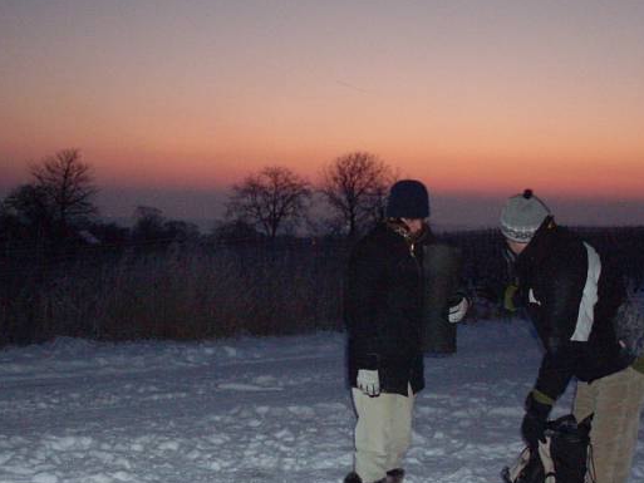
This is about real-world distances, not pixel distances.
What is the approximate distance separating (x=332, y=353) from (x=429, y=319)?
7131 millimetres

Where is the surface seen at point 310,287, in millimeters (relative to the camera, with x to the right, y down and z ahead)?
(-218, 890, 15663)

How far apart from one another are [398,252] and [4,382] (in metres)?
6.03

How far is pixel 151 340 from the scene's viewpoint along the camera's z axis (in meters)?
12.8

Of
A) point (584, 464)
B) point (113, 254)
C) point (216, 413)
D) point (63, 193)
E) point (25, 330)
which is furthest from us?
point (63, 193)

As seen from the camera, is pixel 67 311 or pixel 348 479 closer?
pixel 348 479

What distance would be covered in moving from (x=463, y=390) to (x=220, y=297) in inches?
219

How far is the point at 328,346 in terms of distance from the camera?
12814mm

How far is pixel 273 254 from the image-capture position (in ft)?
62.2

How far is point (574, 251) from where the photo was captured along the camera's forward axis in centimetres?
426

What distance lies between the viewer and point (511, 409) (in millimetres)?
8661

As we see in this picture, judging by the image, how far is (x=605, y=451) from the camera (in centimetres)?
454

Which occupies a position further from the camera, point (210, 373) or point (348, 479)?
point (210, 373)

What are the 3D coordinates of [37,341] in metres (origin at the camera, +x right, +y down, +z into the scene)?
(-4.29, 1.51, 12.18)

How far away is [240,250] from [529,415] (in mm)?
14027

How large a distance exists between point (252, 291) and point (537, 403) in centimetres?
1067

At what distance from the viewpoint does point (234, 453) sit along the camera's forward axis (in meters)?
6.71

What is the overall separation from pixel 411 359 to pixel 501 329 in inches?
443

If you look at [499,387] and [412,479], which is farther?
[499,387]

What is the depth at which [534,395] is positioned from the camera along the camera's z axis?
431 centimetres

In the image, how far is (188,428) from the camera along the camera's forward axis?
7.43 metres

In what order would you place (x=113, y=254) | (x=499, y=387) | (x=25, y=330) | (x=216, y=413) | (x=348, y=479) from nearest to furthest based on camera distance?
1. (x=348, y=479)
2. (x=216, y=413)
3. (x=499, y=387)
4. (x=25, y=330)
5. (x=113, y=254)

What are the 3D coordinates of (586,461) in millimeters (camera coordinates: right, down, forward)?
(1440, 1195, 4454)
